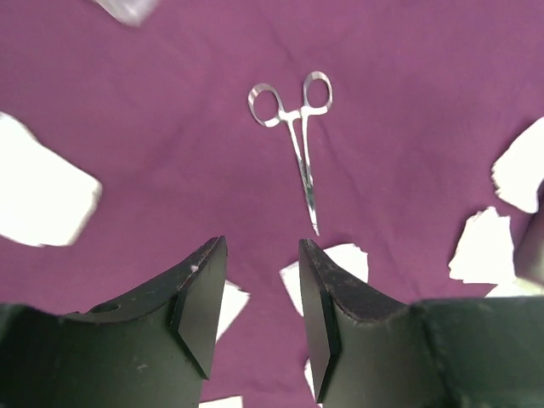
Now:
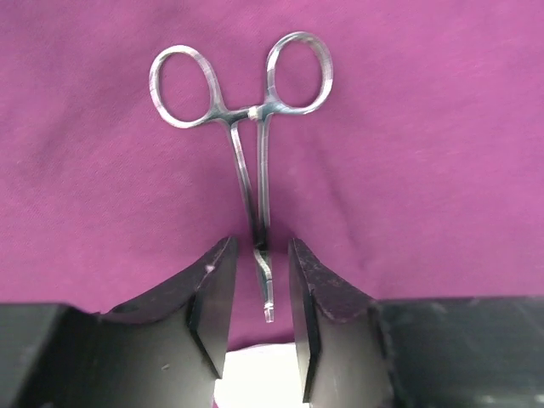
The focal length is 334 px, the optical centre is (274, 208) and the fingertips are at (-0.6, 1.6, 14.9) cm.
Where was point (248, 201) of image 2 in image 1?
[301, 168]
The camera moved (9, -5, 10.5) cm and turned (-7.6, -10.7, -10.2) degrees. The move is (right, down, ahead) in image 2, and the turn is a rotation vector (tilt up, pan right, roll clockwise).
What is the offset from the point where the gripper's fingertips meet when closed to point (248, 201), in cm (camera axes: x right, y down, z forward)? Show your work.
In image 1: (301, 168)
Lens distortion: small
With the camera's turn undone = (301, 168) rotated by (7.6, 10.7, 10.2) degrees = (378, 131)
Disparity in x = 378 - 248 = 130 px
Pixels from centre = 378 - 274 = 104 px
Depth = (focal length · move right - pixels from centre · move ahead) / disparity = (334 · 9 - 104 · 10.5) / 130 = (3006 - 1092) / 130 = 1914 / 130 = 14.7 cm
Right of the camera = (x - centre x) · depth / focal length = (248 - 274) · 14.7 / 334 = -1.1 cm
Down from the camera = (y - centre y) · depth / focal length = (201 - 208) · 14.7 / 334 = -0.3 cm
Offset = (right, down, depth) - fingertips = (-1.1, -0.3, 14.7) - (-0.6, 1.6, 14.9) = (-0.5, -1.9, -0.2) cm
Would closing now pinch that exact spot? maybe
